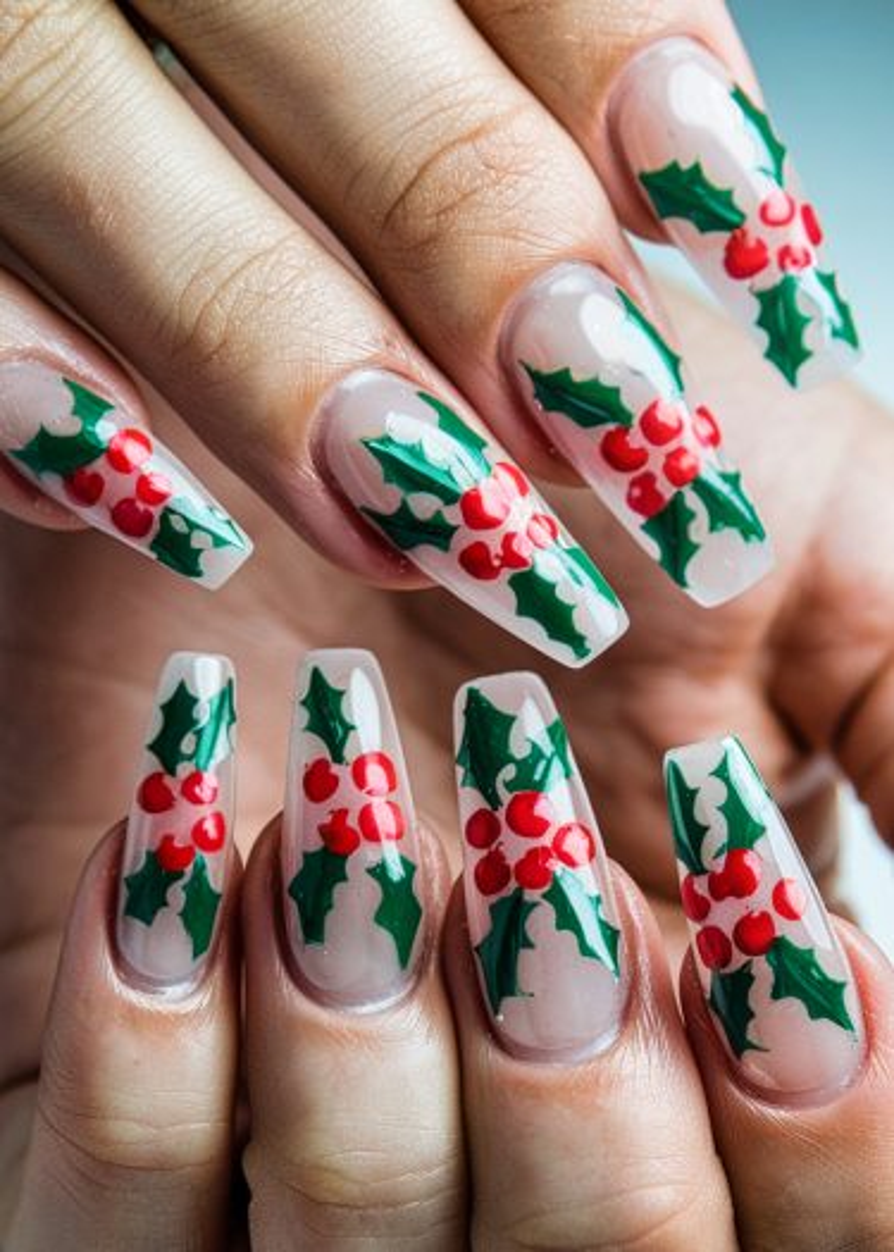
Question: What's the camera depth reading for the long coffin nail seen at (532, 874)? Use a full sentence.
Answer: From where the picture was taken, the long coffin nail seen at (532, 874) is about 16.5 centimetres away.

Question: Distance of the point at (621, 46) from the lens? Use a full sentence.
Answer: The range from the camera to the point at (621, 46) is 16.2 centimetres.

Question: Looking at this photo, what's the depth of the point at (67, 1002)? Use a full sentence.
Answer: In this image, the depth of the point at (67, 1002) is roughly 17.0 centimetres.

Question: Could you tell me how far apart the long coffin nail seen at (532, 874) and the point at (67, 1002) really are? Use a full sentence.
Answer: A string stretched from the long coffin nail seen at (532, 874) to the point at (67, 1002) would measure 3.3 centimetres.

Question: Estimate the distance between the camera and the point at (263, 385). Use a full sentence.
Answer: The distance from the camera to the point at (263, 385) comes out to 15.8 centimetres.

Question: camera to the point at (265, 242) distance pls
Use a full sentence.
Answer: The estimated depth of the point at (265, 242) from the camera is 16.0 centimetres.

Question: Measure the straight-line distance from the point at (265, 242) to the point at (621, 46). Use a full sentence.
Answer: The segment joining the point at (265, 242) and the point at (621, 46) has a length of 2.7 centimetres.

